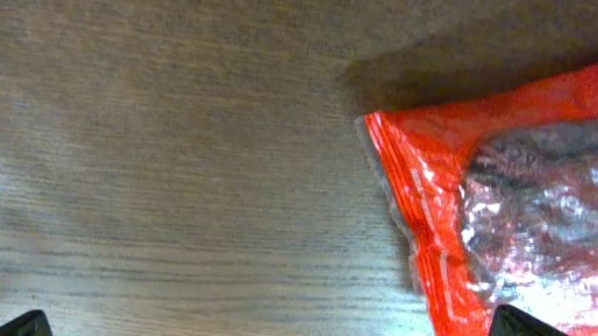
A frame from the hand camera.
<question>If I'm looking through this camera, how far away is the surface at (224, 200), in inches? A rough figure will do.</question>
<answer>Around 7 in.</answer>
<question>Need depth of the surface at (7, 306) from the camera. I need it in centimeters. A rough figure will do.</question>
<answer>Around 19 cm.</answer>
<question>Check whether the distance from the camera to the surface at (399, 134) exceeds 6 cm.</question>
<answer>Yes.</answer>
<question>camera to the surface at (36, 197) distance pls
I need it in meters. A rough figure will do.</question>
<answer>Around 0.17 m.</answer>
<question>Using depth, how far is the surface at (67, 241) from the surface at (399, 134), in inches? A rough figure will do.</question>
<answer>Around 5 in.</answer>
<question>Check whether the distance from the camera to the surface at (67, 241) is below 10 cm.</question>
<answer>No.</answer>
